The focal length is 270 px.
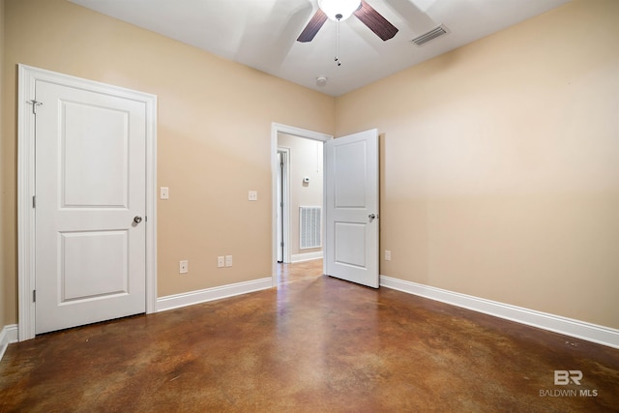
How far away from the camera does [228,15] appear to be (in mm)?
2369

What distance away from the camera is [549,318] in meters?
2.27

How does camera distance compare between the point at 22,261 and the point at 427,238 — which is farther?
the point at 427,238

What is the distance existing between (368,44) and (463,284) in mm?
2652

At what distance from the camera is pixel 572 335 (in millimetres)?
2152

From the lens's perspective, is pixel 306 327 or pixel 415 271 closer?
pixel 306 327

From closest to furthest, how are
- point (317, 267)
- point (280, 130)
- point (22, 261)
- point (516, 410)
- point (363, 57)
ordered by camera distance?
1. point (516, 410)
2. point (22, 261)
3. point (363, 57)
4. point (280, 130)
5. point (317, 267)

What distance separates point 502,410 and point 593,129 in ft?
7.05

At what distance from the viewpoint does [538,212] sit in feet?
7.69

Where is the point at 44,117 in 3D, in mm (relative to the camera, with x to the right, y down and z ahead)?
(-2072, -697, 2131)

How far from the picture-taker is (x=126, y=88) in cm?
247

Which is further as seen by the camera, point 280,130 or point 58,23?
point 280,130

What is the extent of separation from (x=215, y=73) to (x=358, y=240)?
8.60 ft

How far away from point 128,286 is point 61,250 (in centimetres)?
59

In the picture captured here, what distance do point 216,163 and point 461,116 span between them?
8.74 ft

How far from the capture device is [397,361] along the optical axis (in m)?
1.79

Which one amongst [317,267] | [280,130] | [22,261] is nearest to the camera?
[22,261]

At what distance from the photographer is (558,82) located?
2244mm

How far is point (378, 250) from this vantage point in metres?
3.46

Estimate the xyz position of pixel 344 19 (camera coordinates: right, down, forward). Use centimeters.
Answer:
(28, -150, 219)

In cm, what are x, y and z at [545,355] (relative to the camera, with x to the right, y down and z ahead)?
(163, 102, 187)

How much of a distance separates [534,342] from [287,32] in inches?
130

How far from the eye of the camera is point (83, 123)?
7.48 ft
